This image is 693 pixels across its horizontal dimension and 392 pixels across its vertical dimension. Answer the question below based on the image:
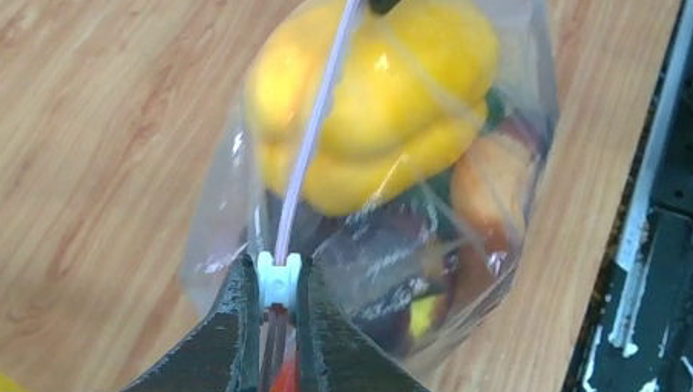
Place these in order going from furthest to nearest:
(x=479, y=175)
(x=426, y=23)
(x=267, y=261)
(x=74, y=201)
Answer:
1. (x=74, y=201)
2. (x=479, y=175)
3. (x=426, y=23)
4. (x=267, y=261)

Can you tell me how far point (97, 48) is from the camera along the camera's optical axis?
58.8 centimetres

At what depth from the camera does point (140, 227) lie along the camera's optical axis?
1.640 feet

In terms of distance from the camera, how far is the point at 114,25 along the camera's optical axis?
1.967ft

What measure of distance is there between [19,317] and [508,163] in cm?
39.5

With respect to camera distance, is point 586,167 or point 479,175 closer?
point 479,175

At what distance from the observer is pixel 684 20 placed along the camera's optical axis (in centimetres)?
55.4

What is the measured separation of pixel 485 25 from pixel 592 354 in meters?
0.291

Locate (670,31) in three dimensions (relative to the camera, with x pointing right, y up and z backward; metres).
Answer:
(0.257, 0.132, -0.551)

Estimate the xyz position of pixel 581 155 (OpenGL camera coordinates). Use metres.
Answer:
(0.172, 0.030, -0.504)

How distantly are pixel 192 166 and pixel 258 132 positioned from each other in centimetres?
34.4

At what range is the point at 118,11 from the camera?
23.92 inches

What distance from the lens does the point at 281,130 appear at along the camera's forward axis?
0.187m

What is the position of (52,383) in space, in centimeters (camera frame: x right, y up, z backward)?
(-20.6, -13.2, -44.7)

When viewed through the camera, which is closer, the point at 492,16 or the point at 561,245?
the point at 492,16

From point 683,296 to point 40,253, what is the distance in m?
0.459

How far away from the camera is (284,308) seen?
118mm

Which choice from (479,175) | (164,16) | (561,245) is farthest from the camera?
(164,16)

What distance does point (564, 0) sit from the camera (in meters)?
0.573

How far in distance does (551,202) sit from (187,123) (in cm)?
29.0

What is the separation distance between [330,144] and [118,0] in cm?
50.3

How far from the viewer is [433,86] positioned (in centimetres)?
20.1

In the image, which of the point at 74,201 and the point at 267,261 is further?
the point at 74,201
